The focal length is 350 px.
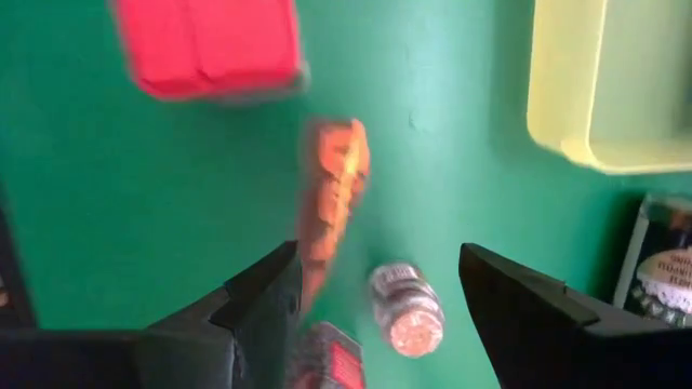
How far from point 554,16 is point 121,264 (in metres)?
0.333

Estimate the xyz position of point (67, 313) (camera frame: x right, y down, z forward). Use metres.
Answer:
(-0.207, 0.086, 0.253)

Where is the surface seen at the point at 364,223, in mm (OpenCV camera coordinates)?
(10, 19, 248)

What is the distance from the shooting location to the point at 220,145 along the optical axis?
0.759 feet

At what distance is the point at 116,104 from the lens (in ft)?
0.730

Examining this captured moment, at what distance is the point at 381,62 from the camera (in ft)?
0.739

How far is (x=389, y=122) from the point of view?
234 millimetres

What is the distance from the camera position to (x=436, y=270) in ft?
0.850

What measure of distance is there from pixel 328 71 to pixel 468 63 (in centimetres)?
9.2

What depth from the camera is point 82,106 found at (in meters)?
0.222

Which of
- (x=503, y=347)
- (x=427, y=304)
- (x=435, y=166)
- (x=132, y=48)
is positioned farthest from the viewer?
(x=435, y=166)

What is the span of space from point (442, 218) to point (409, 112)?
0.078 metres

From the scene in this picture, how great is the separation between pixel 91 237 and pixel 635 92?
0.385 metres

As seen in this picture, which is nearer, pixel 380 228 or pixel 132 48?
pixel 132 48

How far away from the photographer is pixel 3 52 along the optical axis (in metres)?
0.213

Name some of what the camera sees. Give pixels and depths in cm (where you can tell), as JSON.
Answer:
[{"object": "small glass jar", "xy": [406, 308]}, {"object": "upright brown-orange pouch", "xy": [329, 205], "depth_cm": 13.6}, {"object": "red tin", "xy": [329, 366], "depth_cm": 22.1}]

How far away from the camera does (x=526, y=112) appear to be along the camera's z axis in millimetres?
237

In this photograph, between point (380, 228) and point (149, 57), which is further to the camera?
point (380, 228)
